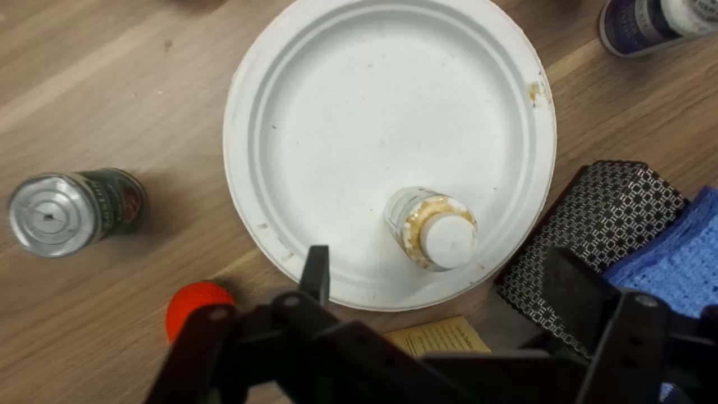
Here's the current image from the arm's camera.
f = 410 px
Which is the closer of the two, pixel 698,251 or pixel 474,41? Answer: pixel 698,251
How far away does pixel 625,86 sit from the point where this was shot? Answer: 290 mm
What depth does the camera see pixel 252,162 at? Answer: 265 mm
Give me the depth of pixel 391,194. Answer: 289 mm
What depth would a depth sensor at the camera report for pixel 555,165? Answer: 294 mm
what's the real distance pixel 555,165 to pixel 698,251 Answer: 101 mm
